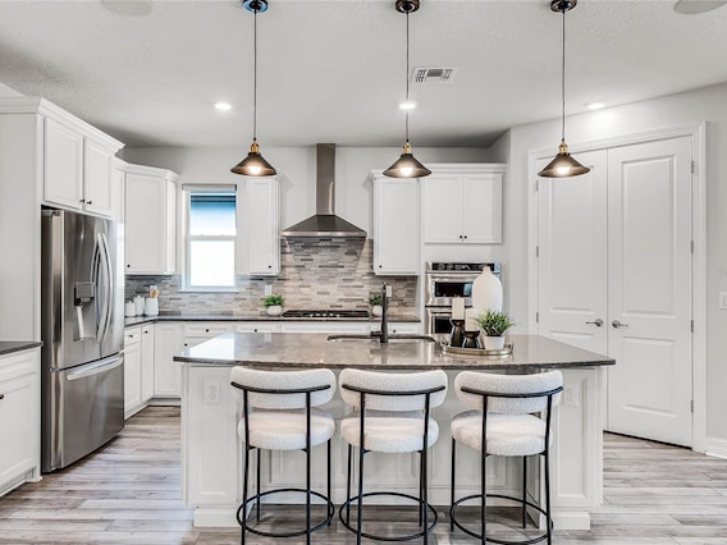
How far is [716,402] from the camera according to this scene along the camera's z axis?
3.76m

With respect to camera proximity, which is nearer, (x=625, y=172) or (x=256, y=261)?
(x=625, y=172)

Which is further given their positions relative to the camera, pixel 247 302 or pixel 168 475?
pixel 247 302

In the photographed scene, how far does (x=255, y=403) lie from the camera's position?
232 cm

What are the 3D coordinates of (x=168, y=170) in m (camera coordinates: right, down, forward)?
(-2.08, -1.08, 5.25)

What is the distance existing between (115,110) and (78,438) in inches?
107

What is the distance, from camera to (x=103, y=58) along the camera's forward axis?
327 centimetres

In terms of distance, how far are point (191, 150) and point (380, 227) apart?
234 centimetres

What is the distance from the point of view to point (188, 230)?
559cm

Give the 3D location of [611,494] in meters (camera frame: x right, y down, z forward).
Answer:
(1.50, 1.35, 3.05)

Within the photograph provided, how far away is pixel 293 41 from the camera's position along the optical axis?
3.07m

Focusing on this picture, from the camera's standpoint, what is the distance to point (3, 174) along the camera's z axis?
3157 millimetres

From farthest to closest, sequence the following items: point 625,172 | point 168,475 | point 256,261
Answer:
point 256,261 > point 625,172 > point 168,475

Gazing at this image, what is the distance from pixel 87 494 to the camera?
2993 millimetres

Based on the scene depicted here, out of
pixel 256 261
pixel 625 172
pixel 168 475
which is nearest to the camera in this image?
pixel 168 475

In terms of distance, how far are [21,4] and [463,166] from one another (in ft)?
12.3

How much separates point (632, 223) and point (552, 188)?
2.44ft

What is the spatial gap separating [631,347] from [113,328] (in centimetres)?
418

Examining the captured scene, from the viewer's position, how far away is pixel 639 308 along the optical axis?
4120mm

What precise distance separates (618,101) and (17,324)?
477 centimetres

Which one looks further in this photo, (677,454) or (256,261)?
(256,261)

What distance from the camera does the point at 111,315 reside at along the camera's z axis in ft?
12.4

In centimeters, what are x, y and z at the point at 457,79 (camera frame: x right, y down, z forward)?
(69, -142, 368)
